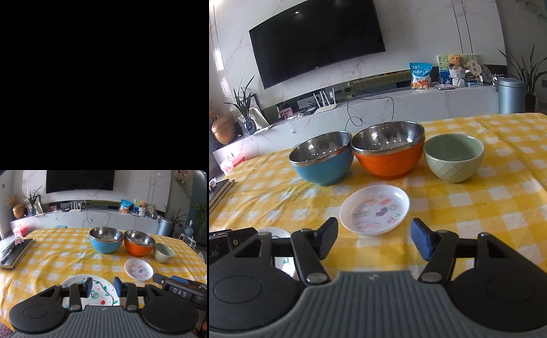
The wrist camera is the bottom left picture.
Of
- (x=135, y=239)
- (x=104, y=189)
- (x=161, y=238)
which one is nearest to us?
(x=135, y=239)

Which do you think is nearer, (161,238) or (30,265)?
(30,265)

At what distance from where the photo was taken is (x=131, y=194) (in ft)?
4.656

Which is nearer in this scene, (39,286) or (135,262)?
(39,286)

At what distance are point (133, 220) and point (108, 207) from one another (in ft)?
1.710

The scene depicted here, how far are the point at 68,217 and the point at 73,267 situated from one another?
1.382m

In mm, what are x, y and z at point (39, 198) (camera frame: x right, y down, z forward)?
(-1251, -1126, 1325)

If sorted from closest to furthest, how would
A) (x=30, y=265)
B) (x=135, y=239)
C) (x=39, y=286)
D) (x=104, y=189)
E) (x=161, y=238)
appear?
(x=39, y=286)
(x=30, y=265)
(x=135, y=239)
(x=161, y=238)
(x=104, y=189)

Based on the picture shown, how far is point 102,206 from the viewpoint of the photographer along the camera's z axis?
158.3 cm

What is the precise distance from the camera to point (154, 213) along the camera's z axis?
60.81 inches

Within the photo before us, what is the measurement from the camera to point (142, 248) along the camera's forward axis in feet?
0.995

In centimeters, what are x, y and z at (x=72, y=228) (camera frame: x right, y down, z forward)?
(-18.7, -16.4, 53.5)

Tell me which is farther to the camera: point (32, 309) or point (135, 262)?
point (135, 262)

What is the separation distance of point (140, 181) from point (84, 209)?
1.162 metres

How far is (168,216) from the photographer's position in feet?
5.240

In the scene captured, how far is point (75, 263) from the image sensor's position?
0.978 feet

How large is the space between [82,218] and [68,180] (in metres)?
0.742

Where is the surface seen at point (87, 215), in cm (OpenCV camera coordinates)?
(-25.1, -64.2, 141.0)

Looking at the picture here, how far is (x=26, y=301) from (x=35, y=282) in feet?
0.707

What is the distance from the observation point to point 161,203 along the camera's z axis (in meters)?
1.466

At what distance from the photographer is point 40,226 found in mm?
1430

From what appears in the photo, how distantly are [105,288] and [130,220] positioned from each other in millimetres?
1493

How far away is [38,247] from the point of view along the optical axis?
354 mm
